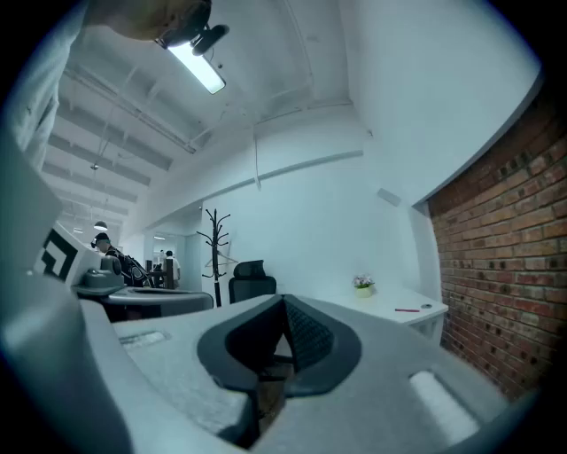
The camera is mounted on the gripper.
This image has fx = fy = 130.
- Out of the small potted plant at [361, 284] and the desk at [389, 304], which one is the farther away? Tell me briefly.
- The small potted plant lies farther out.
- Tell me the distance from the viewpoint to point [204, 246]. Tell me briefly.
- About 184 centimetres from the camera.
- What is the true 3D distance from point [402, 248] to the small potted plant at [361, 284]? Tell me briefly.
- Roughly 53 centimetres.
